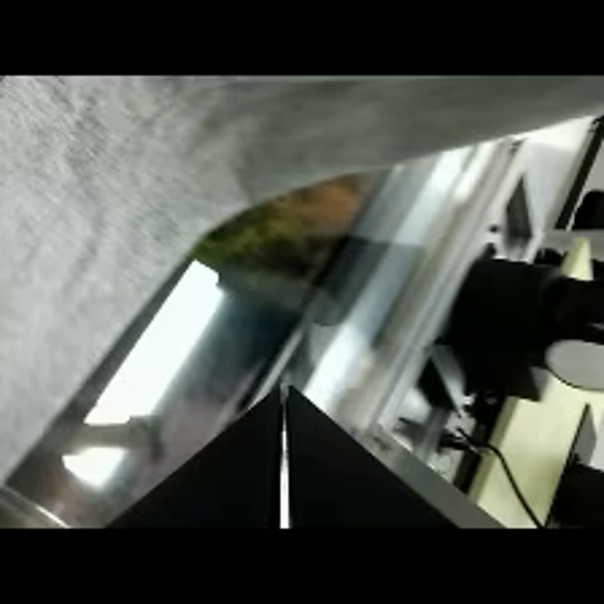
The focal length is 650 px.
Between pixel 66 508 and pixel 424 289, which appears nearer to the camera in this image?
pixel 66 508

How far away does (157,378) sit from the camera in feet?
1.112

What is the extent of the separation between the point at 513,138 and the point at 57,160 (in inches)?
20.11

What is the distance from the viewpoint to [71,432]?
30.7 cm

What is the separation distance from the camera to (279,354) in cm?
42.1

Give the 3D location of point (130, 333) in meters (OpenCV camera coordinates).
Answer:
(-0.074, 0.010, 0.317)

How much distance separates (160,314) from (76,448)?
7.7 centimetres

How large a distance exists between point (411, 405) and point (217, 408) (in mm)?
249

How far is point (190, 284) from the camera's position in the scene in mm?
340

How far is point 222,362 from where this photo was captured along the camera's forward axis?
14.85 inches

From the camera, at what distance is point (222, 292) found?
0.361 meters

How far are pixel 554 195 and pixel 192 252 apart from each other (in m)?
0.603

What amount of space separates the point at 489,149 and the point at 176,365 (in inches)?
16.11

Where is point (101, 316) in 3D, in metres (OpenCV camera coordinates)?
(-0.084, 0.002, 0.300)

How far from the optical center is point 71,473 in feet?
1.025

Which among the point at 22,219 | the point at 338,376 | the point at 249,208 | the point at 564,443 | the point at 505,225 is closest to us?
the point at 22,219

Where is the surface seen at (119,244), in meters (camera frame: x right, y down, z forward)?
(-0.074, -0.031, 0.298)

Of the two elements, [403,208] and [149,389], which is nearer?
[149,389]

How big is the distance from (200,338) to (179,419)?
1.85 inches

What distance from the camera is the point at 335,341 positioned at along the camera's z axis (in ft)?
1.557

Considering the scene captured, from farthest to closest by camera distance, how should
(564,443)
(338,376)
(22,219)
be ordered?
(564,443) > (338,376) > (22,219)

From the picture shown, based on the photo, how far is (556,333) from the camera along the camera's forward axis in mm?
531

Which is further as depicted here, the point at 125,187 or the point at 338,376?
the point at 338,376
